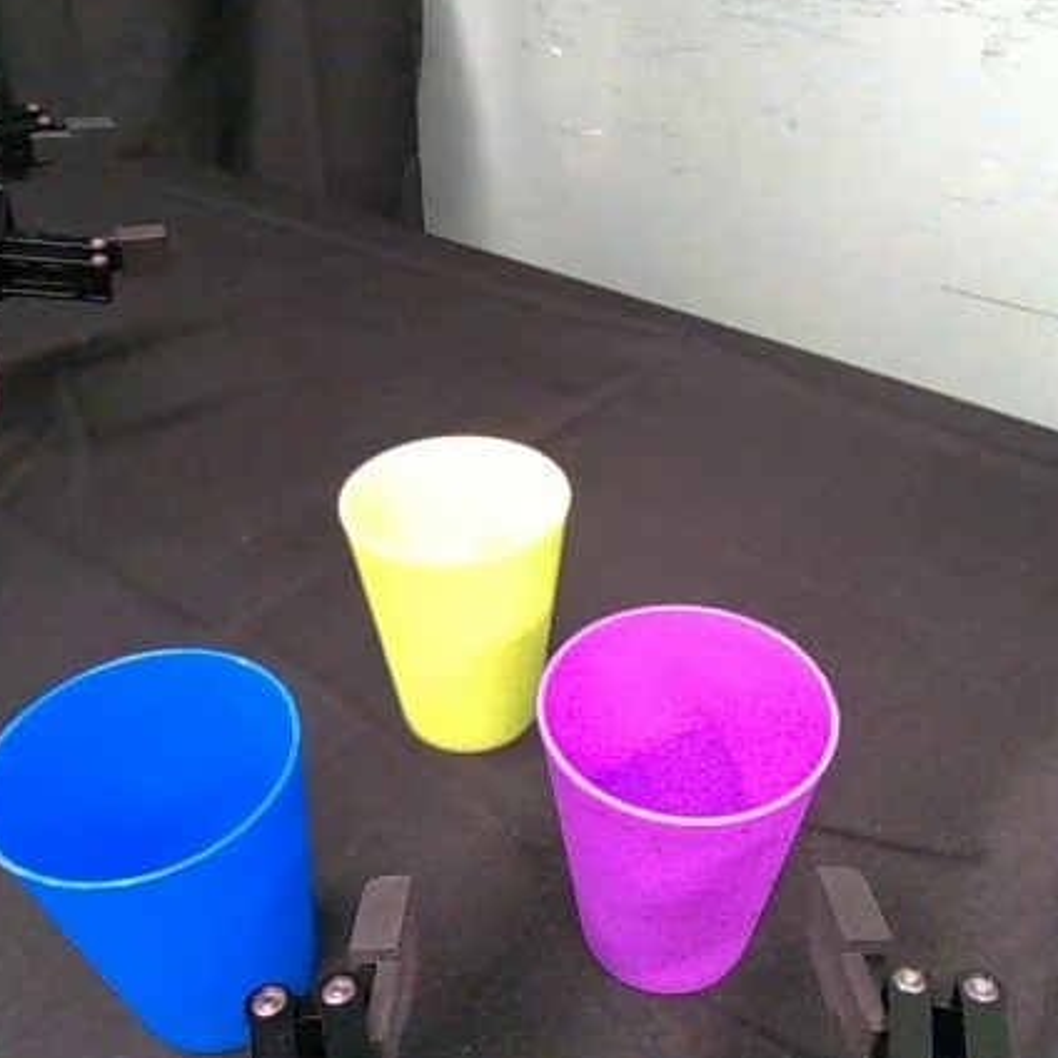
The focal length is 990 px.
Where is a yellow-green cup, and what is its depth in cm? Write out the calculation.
Pixel: (455, 515)
Edges: (418, 735), (464, 436)
Apparent size = √((464 − 418)² + (735 − 436)²) = 303 px
Actual size ≈ 9.3 cm
Depth = focal length × actual size / apparent size = 990 × 9.3 / 303 = 30.4 cm
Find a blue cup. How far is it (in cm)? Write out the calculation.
Pixel: (138, 799)
Edges: (60, 685), (312, 964)
Apparent size = √((312 − 60)² + (964 − 685)²) = 376 px
Actual size ≈ 9.0 cm
Depth = focal length × actual size / apparent size = 990 × 9.0 / 376 = 23.7 cm
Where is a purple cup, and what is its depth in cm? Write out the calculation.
Pixel: (687, 719)
Edges: (587, 941), (732, 615)
Apparent size = √((732 − 587)² + (941 − 615)²) = 357 px
Actual size ≈ 8.8 cm
Depth = focal length × actual size / apparent size = 990 × 8.8 / 357 = 24.4 cm
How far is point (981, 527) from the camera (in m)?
0.404
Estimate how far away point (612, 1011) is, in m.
0.242
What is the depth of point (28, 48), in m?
0.769
